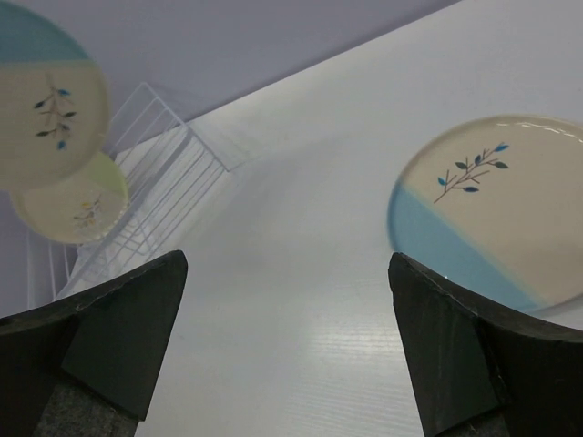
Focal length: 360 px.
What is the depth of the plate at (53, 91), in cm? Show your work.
Real size ~ 18.5 cm
Edges: (54, 25), (54, 181)
Size in the image = 181 - 25 = 156 px
Distance = focal length * real size / size in the image = 360 * 18.5 / 156 = 42.7 cm
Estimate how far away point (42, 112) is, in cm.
43.0
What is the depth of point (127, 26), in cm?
59.1
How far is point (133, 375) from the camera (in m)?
0.105
